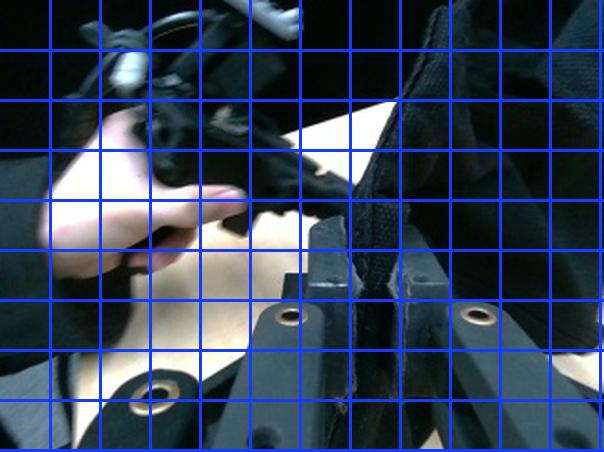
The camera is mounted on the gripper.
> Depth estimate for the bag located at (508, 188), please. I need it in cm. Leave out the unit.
13.3
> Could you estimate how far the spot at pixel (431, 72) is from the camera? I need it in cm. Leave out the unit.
8.5
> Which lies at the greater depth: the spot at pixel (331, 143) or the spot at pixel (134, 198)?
spot at pixel (331, 143)
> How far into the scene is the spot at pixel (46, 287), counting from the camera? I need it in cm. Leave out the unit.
21.5
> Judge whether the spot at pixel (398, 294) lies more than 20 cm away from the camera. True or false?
False
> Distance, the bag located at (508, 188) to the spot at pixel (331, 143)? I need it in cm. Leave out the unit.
29.6
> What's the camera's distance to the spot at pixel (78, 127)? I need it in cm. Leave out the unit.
21.7
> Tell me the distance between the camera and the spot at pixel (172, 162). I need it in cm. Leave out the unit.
18.9
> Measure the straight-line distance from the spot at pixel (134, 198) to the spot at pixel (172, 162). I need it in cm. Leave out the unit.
2.7
